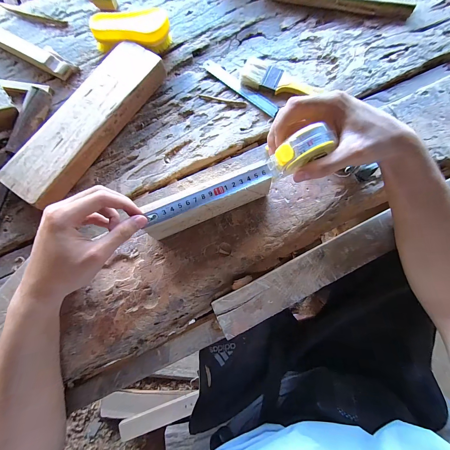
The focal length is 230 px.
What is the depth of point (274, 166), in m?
0.248
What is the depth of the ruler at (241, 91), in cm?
37.7
